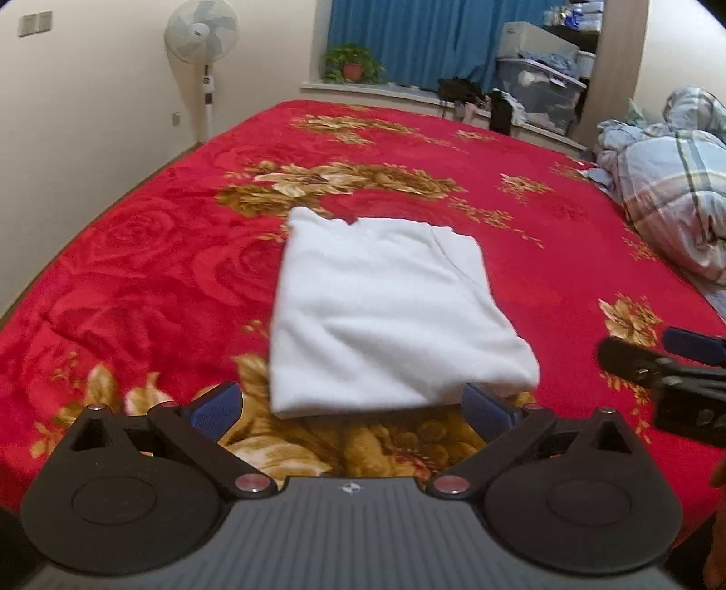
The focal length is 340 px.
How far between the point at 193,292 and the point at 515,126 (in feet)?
7.369

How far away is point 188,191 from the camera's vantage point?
0.546 m

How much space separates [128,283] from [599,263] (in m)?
0.804

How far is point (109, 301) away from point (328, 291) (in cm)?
26.1

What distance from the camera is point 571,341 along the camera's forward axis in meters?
0.366

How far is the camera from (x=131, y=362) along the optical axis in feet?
0.887

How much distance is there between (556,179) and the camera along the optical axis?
1027 mm

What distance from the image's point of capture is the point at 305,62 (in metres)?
1.695

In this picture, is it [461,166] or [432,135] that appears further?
[432,135]

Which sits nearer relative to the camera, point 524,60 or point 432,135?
point 432,135

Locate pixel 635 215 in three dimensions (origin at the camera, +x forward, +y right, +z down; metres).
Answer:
(0.796, 0.925, -0.287)

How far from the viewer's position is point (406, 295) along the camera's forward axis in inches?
12.27

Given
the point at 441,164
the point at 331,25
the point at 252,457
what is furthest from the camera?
the point at 331,25

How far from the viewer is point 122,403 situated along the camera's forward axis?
238 millimetres

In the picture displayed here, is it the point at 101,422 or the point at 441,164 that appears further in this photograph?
the point at 441,164

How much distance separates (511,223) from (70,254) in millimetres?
795

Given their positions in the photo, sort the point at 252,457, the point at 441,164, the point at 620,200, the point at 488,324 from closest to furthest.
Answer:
the point at 252,457
the point at 488,324
the point at 441,164
the point at 620,200

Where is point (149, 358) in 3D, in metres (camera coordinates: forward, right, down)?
(0.277, -0.194, 0.053)

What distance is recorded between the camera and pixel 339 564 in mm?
40

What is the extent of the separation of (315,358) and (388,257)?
14.0 centimetres

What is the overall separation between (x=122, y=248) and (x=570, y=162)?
182.6cm

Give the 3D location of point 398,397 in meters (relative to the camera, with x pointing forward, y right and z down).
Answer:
(0.261, 0.035, 0.075)

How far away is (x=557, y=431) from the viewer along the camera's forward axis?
80 mm
